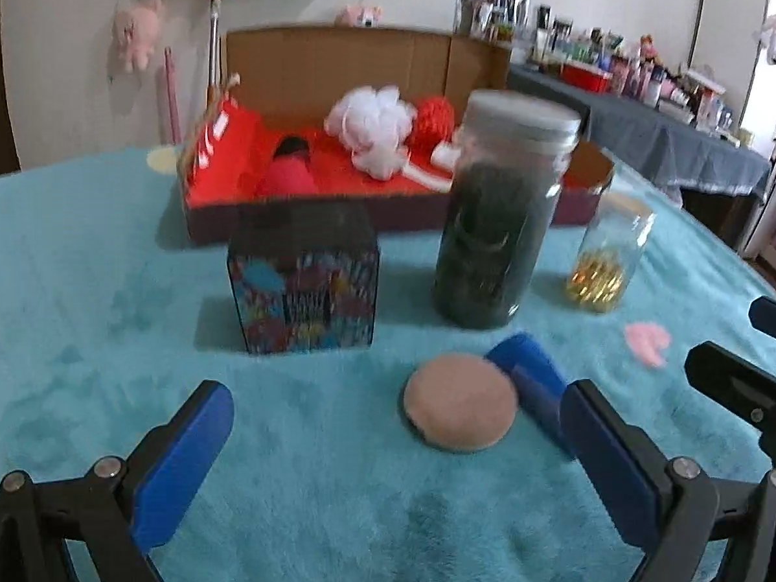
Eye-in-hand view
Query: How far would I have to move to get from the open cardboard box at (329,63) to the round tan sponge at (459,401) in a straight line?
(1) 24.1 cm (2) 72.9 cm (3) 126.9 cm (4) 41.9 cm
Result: 4
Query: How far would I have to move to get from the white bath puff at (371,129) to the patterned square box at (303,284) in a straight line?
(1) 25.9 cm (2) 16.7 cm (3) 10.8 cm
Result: 1
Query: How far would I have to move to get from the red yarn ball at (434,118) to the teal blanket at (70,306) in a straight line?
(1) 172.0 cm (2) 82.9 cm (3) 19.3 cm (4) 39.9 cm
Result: 4
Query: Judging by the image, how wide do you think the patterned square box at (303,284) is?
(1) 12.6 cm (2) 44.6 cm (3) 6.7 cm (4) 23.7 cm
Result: 3
